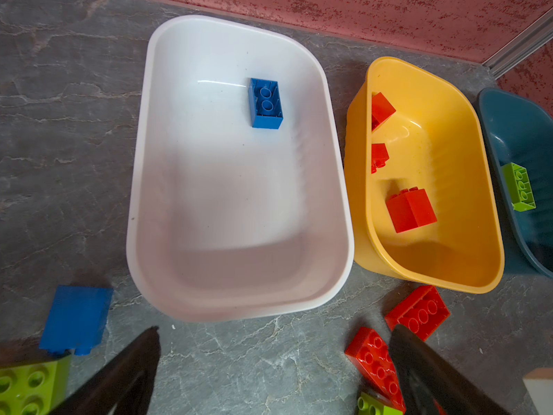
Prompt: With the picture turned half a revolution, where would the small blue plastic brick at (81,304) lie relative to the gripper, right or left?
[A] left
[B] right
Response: [B] right

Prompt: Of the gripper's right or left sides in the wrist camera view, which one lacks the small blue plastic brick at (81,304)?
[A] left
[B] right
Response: [B] right

